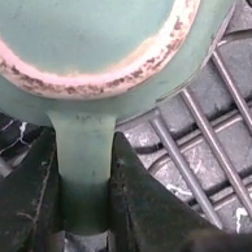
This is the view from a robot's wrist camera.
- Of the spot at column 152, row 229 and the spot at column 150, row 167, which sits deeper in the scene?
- The spot at column 150, row 167
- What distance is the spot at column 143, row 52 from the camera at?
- 10.0 cm
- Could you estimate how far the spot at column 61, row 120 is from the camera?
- 11.4 cm
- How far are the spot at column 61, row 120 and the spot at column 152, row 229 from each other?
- 4.1 cm
